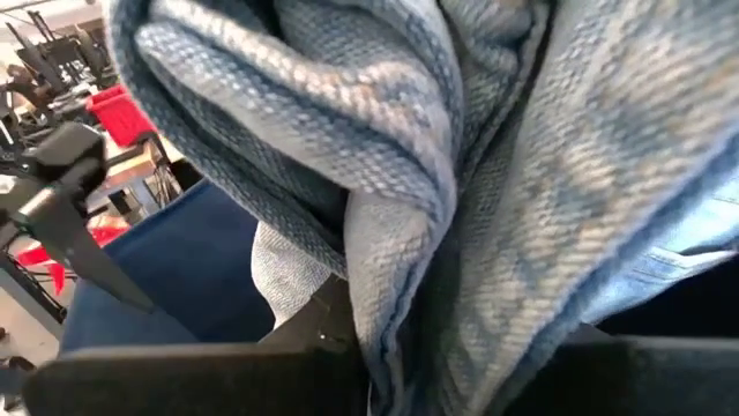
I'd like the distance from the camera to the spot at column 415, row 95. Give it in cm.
Approximately 7.0 centimeters.
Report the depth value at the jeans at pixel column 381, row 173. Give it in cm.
Approximately 7.0 centimeters.
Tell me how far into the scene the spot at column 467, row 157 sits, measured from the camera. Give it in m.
Approximately 0.083 meters.
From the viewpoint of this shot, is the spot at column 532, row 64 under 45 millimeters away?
Nope.
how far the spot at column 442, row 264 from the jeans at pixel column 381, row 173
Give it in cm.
Approximately 2.9 centimeters.
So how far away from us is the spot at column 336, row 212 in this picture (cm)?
Approximately 9.1 centimeters.
